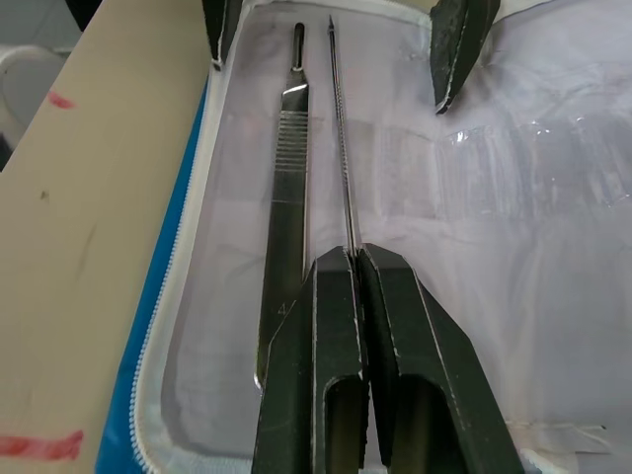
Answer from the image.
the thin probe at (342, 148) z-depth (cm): 12.4
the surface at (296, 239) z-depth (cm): 10.8
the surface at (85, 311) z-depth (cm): 10.4
